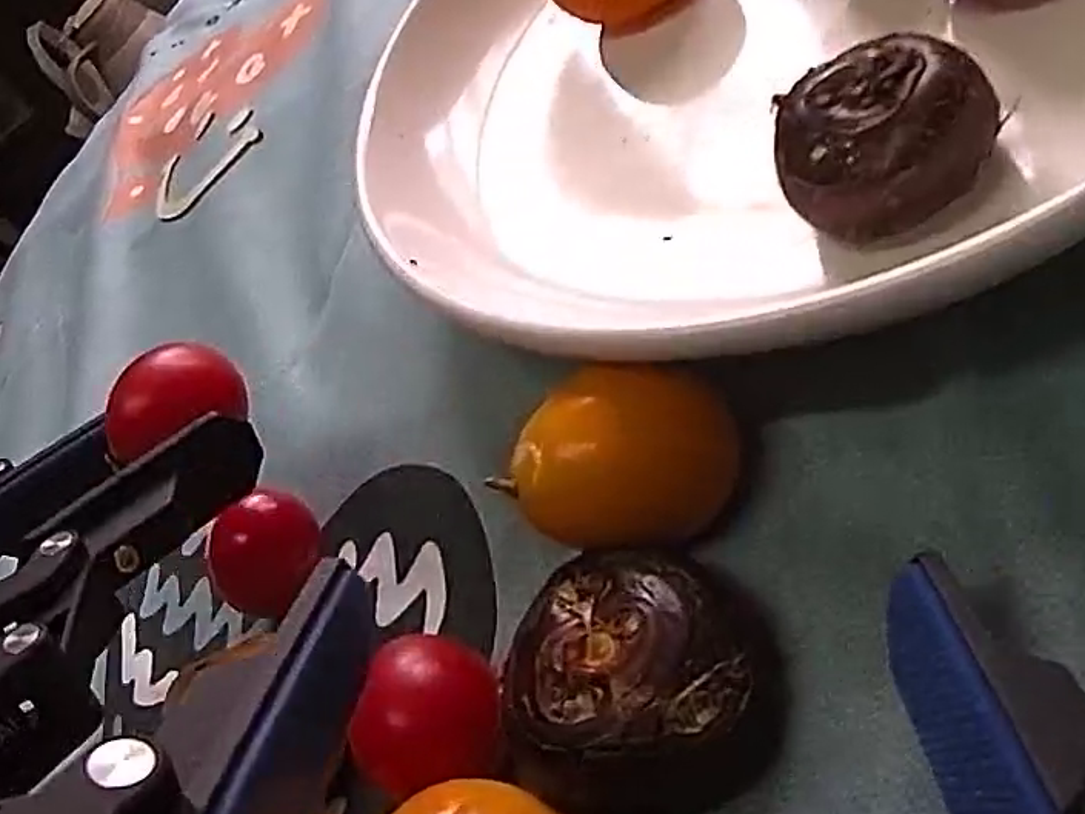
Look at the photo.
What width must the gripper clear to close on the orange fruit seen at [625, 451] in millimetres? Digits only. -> 39
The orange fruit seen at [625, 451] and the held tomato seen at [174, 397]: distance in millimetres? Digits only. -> 94
